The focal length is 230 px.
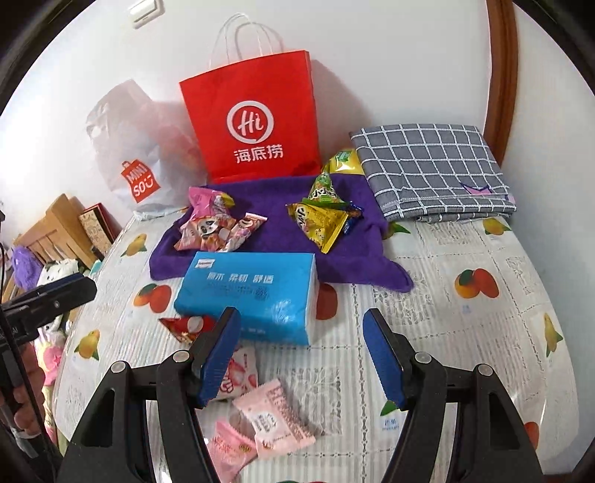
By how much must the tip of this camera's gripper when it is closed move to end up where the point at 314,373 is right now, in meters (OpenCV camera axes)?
(0.011, 0.089, 0.087)

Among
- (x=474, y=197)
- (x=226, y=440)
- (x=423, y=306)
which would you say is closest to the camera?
(x=226, y=440)

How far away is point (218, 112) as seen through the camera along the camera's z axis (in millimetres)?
329

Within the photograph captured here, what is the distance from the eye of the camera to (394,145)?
402 millimetres

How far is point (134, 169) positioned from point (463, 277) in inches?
24.50

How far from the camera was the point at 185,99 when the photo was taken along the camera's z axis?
0.989ft

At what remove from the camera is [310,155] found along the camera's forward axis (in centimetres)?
39.4

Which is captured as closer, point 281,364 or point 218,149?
point 281,364

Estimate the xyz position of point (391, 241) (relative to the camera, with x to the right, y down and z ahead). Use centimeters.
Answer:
(13.1, -1.7, 32.5)

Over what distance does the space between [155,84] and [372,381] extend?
682mm

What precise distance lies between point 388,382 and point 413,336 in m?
0.184

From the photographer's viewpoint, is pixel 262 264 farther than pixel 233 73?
No

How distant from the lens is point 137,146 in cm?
31.8

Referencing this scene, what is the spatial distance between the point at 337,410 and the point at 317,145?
0.405 m

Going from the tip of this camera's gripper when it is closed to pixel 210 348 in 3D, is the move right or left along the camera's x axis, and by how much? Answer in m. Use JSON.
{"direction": "left", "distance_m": 0.037}

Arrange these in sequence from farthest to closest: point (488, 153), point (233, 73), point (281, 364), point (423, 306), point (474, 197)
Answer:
point (488, 153)
point (474, 197)
point (233, 73)
point (423, 306)
point (281, 364)

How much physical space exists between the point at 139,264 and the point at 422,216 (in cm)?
52.1

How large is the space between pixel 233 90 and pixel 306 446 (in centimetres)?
49.2

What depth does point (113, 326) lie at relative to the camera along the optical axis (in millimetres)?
270

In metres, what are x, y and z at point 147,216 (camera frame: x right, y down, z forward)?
(-0.378, -0.090, 0.458)

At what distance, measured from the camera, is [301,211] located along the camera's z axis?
311 millimetres

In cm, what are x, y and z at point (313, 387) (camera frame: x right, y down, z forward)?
(1.1, 13.8, 20.5)

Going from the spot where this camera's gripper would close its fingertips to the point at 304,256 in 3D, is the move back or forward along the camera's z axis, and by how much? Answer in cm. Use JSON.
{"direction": "forward", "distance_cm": 12.3}

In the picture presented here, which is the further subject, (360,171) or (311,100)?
(360,171)

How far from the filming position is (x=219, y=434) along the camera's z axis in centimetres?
15.6

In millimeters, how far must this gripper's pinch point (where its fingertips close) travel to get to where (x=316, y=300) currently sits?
143

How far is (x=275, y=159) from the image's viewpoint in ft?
1.316
